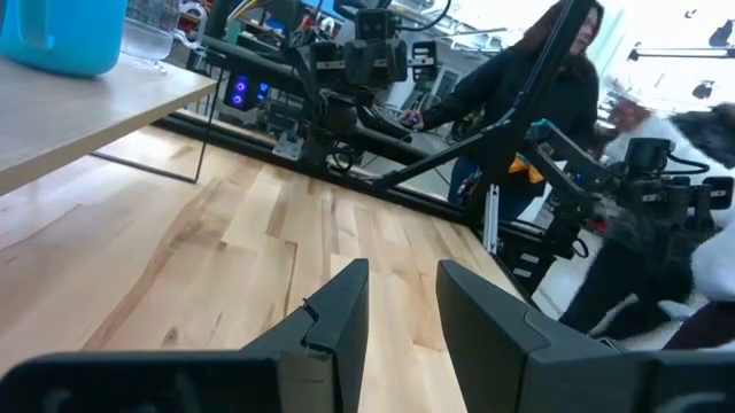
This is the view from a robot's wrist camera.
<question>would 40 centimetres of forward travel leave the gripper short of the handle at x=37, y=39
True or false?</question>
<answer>false</answer>
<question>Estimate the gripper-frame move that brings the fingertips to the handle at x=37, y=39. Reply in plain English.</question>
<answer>The TCP reaches the handle at x=37, y=39 after a tool-frame translation of 10 inches to the left, 3 inches up and 8 inches forward.</answer>
